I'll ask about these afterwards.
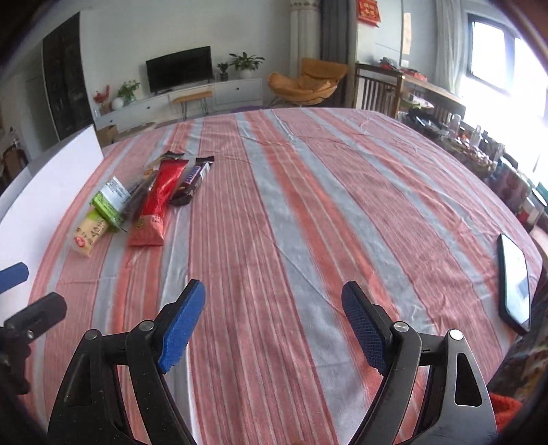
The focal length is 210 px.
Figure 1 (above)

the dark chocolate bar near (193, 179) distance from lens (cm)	25.2
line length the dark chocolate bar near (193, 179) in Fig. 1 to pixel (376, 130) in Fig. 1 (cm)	45.0
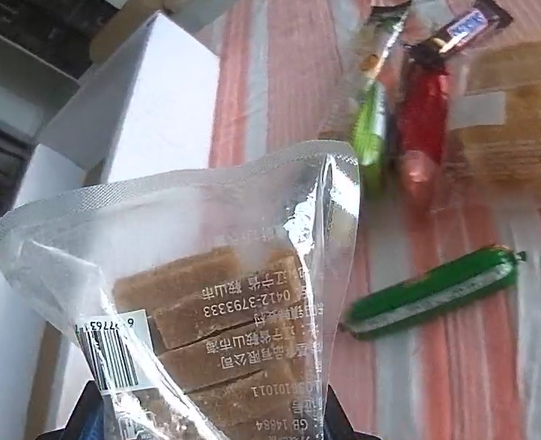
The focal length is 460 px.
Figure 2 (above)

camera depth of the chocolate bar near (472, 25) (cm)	24.5
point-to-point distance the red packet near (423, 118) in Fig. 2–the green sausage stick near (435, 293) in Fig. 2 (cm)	9.8
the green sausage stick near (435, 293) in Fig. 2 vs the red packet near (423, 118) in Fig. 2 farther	red packet
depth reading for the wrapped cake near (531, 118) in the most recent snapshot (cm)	18.3
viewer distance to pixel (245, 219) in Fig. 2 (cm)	10.8
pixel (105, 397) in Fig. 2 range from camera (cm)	9.1
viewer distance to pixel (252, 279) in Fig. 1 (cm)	17.0
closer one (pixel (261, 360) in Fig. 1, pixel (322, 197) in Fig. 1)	pixel (261, 360) in Fig. 1
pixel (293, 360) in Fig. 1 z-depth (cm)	12.2
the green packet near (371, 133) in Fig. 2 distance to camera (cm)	24.3
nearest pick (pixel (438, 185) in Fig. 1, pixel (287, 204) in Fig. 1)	pixel (287, 204) in Fig. 1
